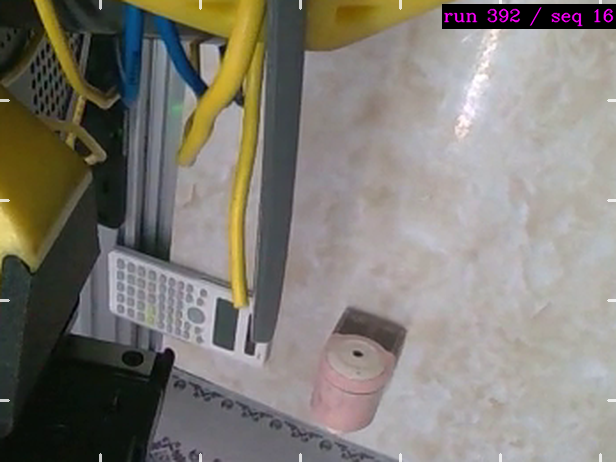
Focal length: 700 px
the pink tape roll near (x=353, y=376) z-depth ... 20.8 inches
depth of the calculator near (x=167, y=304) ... 26.0 inches
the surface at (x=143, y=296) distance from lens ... 26.1 inches
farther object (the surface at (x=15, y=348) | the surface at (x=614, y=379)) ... The surface at (x=614, y=379)
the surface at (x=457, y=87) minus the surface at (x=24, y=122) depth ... 13.8 inches
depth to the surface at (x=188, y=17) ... 3.3 inches
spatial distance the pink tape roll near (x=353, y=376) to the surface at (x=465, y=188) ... 6.4 inches
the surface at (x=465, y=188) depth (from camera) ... 20.4 inches
